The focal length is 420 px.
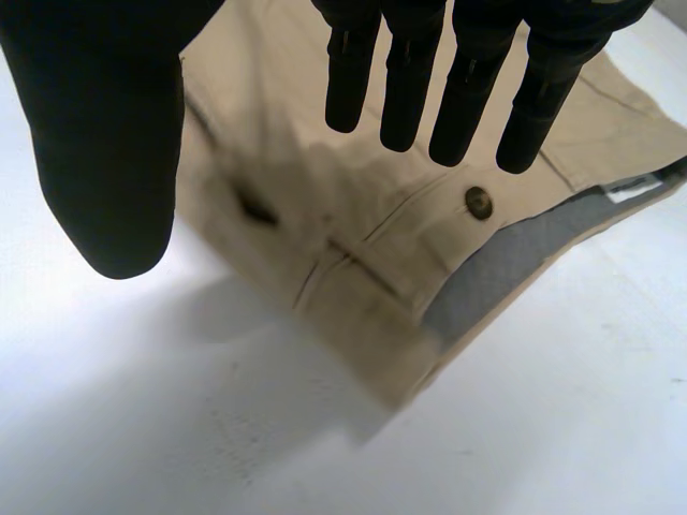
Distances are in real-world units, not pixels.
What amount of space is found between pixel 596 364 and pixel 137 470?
0.675ft

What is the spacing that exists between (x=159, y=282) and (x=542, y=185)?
23.2 cm

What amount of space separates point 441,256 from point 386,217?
0.105 ft

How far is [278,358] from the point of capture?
0.16 meters

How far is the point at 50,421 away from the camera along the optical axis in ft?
0.42

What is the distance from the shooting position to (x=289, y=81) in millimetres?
225

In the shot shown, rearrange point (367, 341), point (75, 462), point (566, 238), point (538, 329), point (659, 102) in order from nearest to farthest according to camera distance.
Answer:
point (75, 462), point (367, 341), point (538, 329), point (566, 238), point (659, 102)

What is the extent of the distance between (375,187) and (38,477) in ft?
0.55

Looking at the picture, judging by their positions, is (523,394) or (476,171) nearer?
(523,394)

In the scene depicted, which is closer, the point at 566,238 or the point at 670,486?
the point at 670,486

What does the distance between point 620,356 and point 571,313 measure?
3.2 centimetres

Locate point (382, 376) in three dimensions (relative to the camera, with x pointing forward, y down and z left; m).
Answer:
(0.168, 0.048, -0.017)

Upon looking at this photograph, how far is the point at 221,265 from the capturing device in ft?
0.57

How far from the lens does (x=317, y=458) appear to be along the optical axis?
146mm

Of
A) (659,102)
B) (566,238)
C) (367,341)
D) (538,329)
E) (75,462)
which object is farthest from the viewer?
(659,102)

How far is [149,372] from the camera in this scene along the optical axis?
145 mm

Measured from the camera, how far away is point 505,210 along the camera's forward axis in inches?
9.26

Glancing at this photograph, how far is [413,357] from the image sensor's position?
173 mm

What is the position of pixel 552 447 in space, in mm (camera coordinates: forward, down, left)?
(176, 81, -89)

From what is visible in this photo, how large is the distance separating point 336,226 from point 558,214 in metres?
0.16

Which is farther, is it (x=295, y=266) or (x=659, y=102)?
(x=659, y=102)

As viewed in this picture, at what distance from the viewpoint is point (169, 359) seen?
0.488ft

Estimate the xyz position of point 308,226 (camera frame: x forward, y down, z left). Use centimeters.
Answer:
(18.6, -1.2, 1.4)
